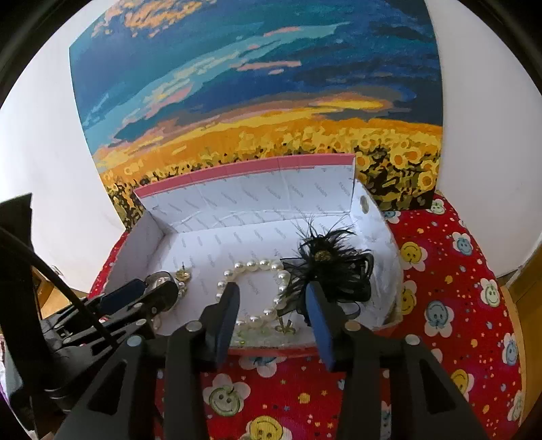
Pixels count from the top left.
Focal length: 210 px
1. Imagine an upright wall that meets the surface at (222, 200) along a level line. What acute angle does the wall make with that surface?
6 degrees
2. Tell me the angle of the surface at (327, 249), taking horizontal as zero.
10 degrees
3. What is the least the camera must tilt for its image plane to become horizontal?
50 degrees
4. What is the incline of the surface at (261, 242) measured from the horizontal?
0 degrees
